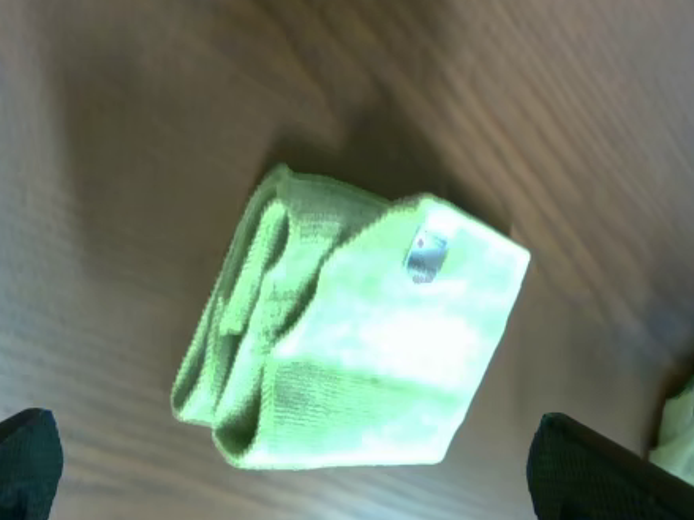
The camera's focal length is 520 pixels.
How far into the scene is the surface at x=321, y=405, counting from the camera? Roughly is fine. 20 centimetres.
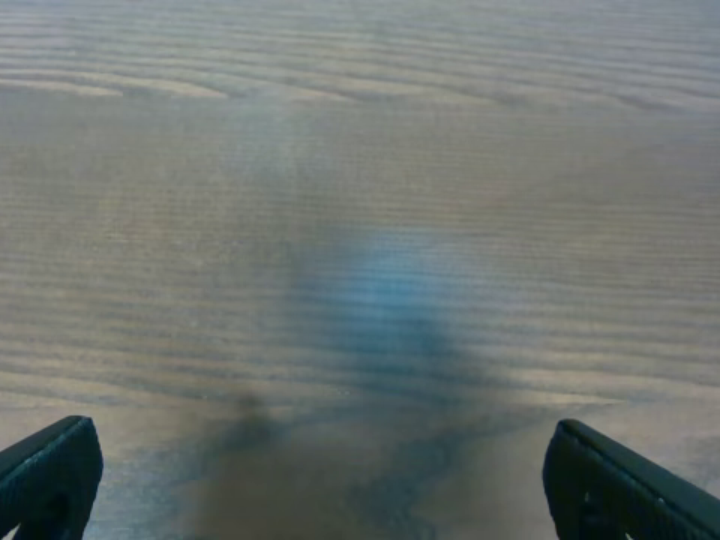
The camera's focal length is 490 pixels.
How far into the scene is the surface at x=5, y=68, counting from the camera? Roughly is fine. 27 centimetres.
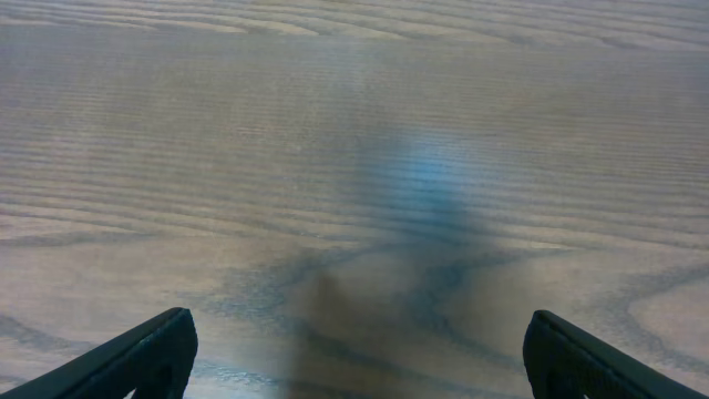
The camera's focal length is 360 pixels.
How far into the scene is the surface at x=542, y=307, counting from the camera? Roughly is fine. 20 centimetres.
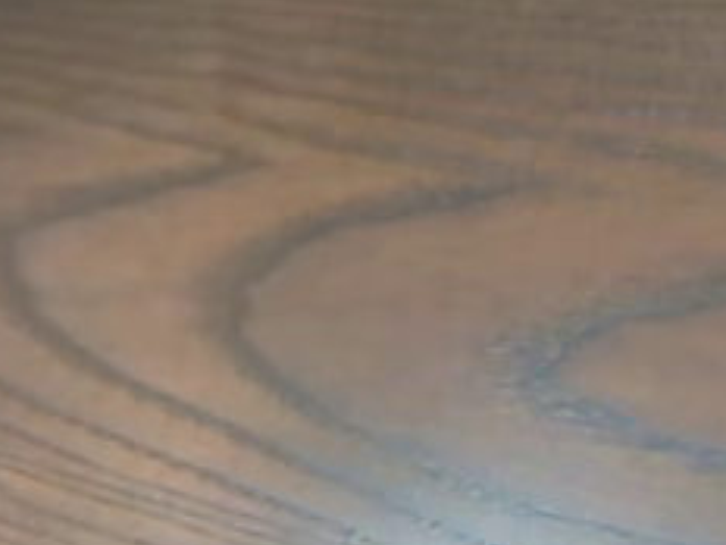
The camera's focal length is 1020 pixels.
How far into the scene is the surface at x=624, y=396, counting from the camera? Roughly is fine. 23 centimetres.
